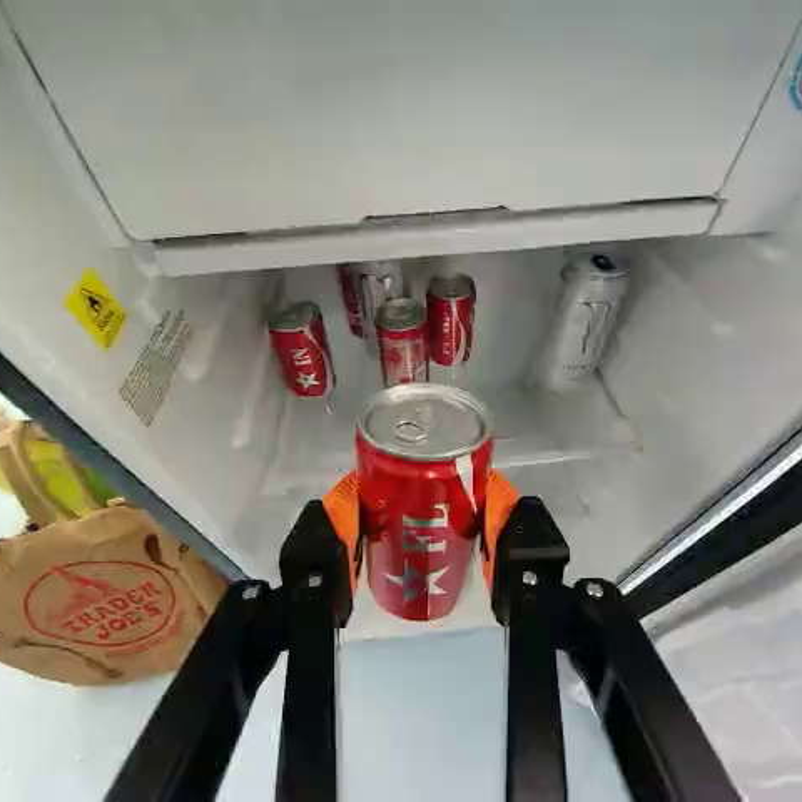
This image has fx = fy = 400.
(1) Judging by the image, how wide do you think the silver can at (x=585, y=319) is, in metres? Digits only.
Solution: 0.063
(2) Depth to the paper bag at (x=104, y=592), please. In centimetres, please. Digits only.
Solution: 53.9
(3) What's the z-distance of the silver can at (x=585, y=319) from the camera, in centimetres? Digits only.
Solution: 41.1
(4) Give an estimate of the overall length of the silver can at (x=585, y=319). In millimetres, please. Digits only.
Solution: 157
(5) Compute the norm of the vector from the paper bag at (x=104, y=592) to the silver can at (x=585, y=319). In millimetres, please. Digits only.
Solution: 703
